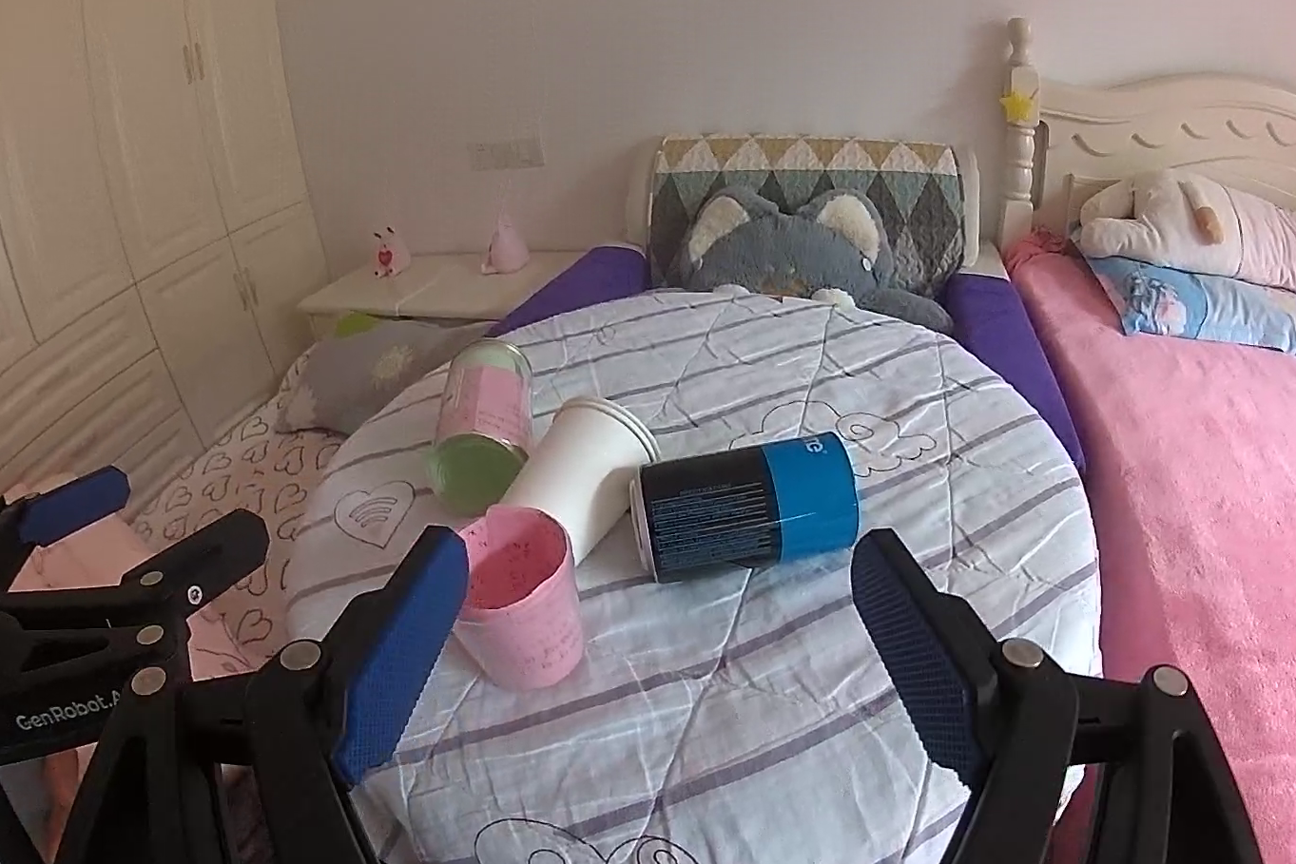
true width of the blue-and-black can (cm)	6.2
deeper of the white paper cup at (580, 471) and the striped quilt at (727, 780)	white paper cup
the blue-and-black can estimated length (cm)	11.1
the pink cup at (522, 626) → the white paper cup at (580, 471) length (cm)	10.2
